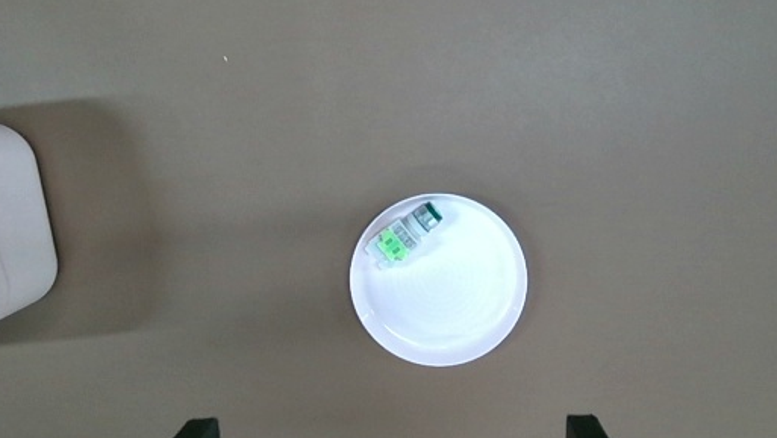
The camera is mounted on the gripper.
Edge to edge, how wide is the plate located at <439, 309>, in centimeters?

Approximately 18.4 centimetres.

